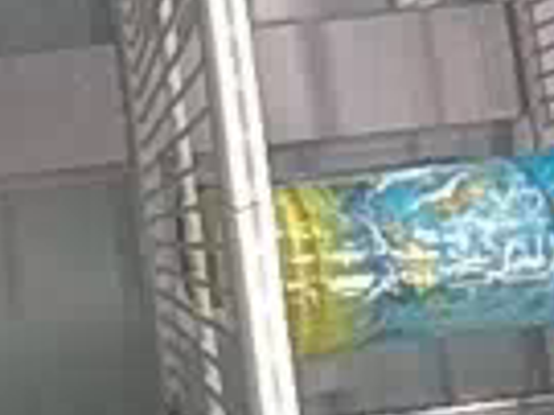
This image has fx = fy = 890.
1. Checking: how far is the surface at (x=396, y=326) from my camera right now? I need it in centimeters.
33.9 centimeters.
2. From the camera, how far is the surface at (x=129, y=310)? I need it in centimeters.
62.7 centimeters.
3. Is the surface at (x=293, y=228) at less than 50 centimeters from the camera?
Yes.
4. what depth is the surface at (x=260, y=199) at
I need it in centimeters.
28.6 centimeters.
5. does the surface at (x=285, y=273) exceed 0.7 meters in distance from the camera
No.
